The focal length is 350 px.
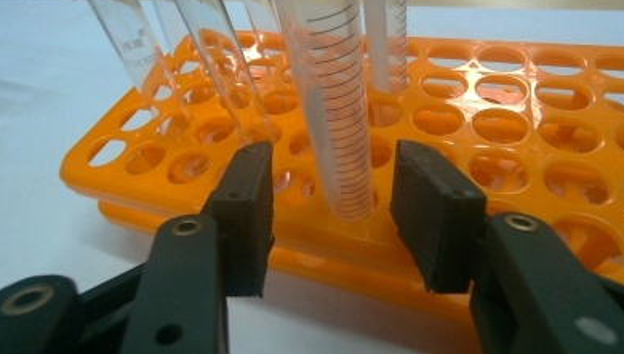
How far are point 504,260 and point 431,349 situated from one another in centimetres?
8.1

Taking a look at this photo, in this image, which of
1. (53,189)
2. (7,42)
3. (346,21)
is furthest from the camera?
(7,42)

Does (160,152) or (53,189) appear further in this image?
(53,189)

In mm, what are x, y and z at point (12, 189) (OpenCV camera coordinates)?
(-190, 8, 216)

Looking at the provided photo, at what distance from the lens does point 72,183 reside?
148 millimetres

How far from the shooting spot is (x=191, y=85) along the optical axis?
0.177m

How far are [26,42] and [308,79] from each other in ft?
1.412

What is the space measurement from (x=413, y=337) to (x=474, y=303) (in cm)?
6.7

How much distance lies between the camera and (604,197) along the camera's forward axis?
0.355 ft

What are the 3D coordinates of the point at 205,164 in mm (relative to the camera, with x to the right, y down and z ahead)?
(-44, -5, 142)

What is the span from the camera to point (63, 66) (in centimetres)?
31.5

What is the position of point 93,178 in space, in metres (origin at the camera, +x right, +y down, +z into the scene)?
(-0.091, 0.001, 0.144)

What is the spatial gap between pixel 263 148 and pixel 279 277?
0.076 metres

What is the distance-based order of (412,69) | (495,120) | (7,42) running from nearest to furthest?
1. (495,120)
2. (412,69)
3. (7,42)

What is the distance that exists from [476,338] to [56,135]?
0.287 meters

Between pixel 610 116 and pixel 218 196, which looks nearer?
pixel 218 196

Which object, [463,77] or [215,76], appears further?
[463,77]

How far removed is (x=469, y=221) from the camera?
2.89 inches

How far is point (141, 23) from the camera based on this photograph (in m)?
0.119

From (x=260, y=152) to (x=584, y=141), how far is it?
117 mm

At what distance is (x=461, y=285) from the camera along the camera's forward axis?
0.079 m

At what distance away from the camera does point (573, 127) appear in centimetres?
12.9

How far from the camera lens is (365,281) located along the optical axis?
0.129 m
